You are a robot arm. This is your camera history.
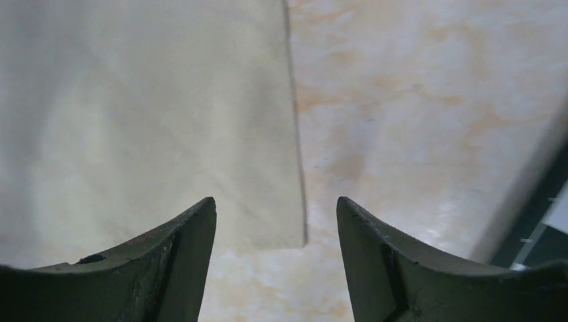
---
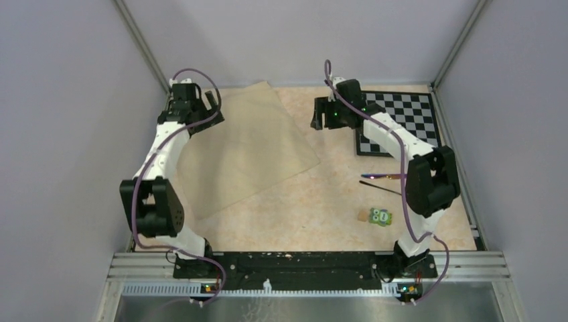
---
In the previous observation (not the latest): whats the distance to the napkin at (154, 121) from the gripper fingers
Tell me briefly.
Around 24.5 centimeters, I'd say.
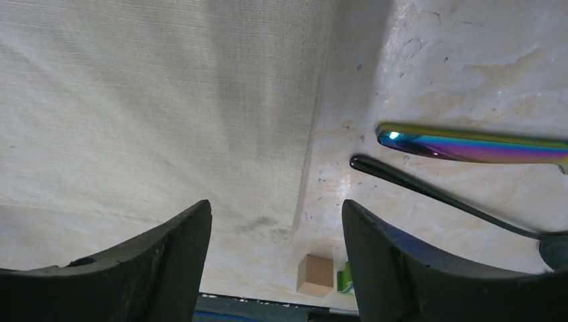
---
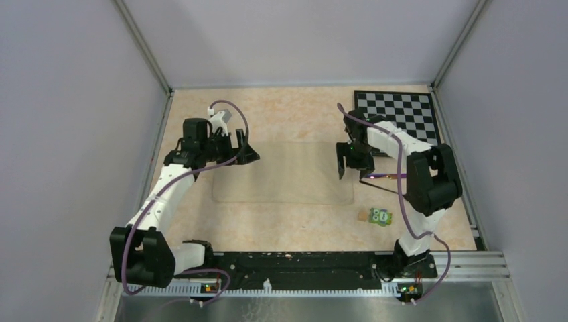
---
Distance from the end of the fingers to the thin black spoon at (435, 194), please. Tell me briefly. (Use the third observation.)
About 10.1 centimeters from the thin black spoon at (435, 194).
